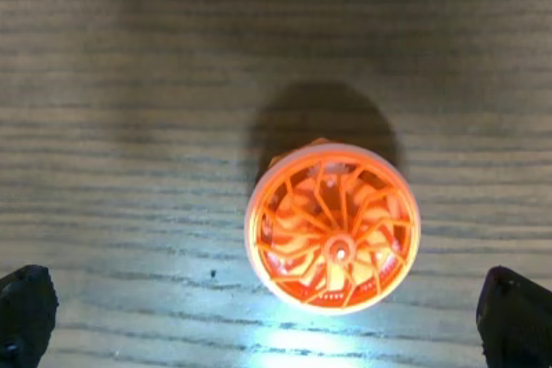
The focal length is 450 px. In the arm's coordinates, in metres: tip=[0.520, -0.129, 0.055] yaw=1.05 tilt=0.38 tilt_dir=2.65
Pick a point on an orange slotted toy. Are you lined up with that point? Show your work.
Orange slotted toy: pixel (333, 222)
Spot straight below the gripper: (257, 238)
Offset right in the picture ≈ 0.022 m
Offset up in the picture ≈ 0.007 m
Picture right, in the arm's axes = (cos(yaw), sin(yaw)) = (cos(1.05), sin(1.05)) = (0.498, 0.867)
Picture up, in the arm's axes = (-sin(yaw), cos(yaw)) = (-0.867, 0.498)
Move = offset right · picture right + offset up · picture up = 0.022 · (0.498, 0.867) + 0.007 · (-0.867, 0.498) = (0.005, 0.023) m
New position = tip + move = (0.520, -0.129) + (0.005, 0.023) = (0.525, -0.106) m
Length of the move = √(0.005² + 0.023²) = 0.024 m
Lined up (within 0.02 m)? 0.024 ≥ 0.02, so no
